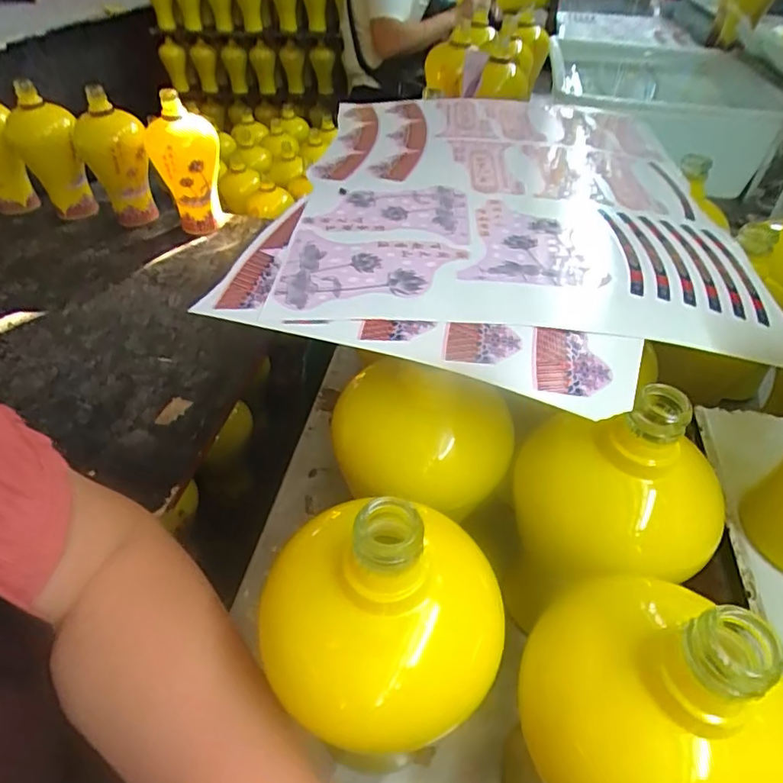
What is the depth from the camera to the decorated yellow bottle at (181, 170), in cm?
84.3
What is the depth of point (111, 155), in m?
0.803
